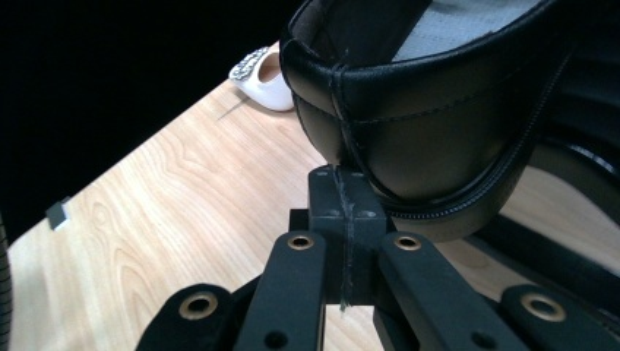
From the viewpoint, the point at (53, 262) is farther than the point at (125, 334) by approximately eight centimetres.
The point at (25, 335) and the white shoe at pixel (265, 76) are thirty-seven centimetres apart.
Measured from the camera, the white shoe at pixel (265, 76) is forty-one centimetres away.
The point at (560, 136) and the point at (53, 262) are forty-seven centimetres apart.
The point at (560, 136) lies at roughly fourteen centimetres from the camera.
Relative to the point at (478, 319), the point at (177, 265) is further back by twenty-five centimetres.
